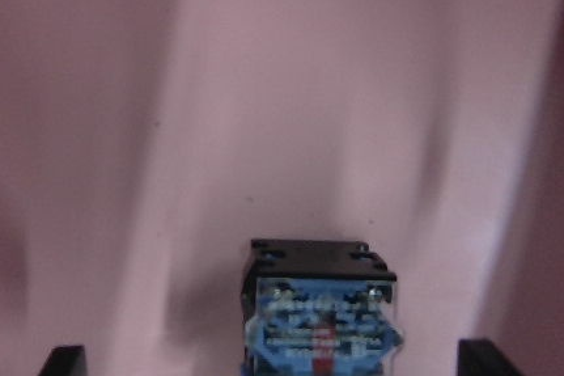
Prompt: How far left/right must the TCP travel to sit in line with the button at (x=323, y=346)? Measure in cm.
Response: About 1.2 cm to the right.

